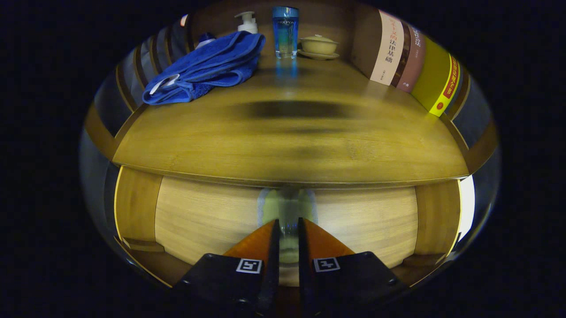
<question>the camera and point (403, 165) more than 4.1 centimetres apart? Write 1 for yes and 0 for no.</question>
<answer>1</answer>
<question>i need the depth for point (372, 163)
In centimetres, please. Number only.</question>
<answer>8.6</answer>
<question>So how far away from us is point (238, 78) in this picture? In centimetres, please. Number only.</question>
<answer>13.1</answer>
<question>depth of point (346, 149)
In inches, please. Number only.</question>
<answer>3.6</answer>
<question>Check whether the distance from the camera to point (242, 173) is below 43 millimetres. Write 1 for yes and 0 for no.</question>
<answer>0</answer>
